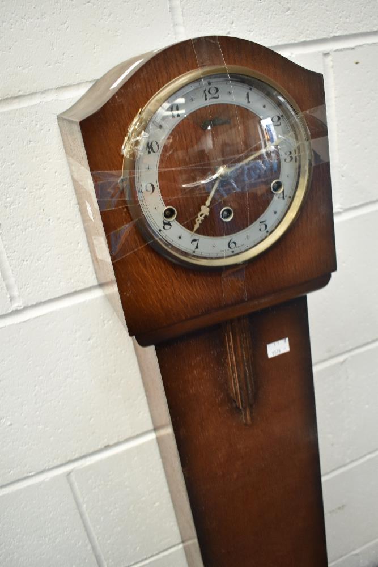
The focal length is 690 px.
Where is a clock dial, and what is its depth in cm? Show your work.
Location: (217, 166)
Opposite edges: (185, 262), (249, 71)
Apparent span = sqrt((249 - 185)^2 + (262 - 71)^2) = 201 px
Physical span: about 22.3 cm
Distance from the camera = focal length * physical span / apparent span = 690 * 22.3 / 201 = 76.6 cm
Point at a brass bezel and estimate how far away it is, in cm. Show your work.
Location: (301, 184)
Opposite edges: (197, 70), (243, 262)
Apparent span = sqrt((243 - 197)^2 + (262 - 70)^2) = 197 px
Physical span: about 22.2 cm
Distance from the camera = focal length * physical span / apparent span = 690 * 22.2 / 197 = 77.8 cm
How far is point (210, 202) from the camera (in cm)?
77.2
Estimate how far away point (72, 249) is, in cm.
97.2
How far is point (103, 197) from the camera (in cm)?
73.6
